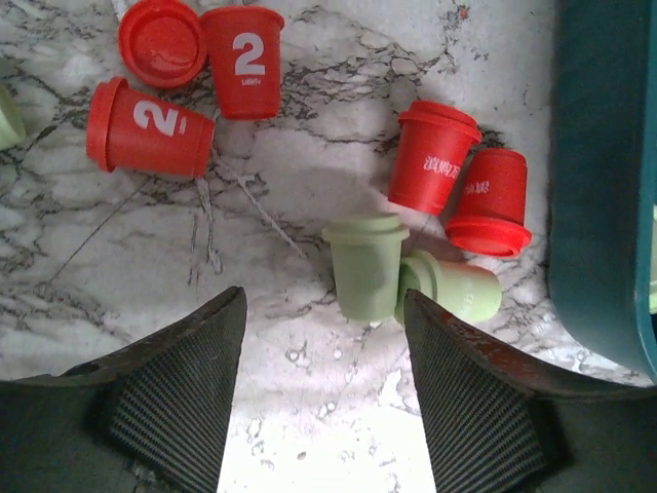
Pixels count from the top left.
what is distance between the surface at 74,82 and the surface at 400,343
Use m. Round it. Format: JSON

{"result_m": 0.19}

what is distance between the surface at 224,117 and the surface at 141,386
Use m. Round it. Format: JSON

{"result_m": 0.13}

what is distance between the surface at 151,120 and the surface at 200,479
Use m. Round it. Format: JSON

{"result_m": 0.12}

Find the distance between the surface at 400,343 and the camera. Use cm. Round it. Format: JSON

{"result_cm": 19}

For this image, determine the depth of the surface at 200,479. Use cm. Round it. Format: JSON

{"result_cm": 10}

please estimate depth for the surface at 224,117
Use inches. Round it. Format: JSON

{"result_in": 7}

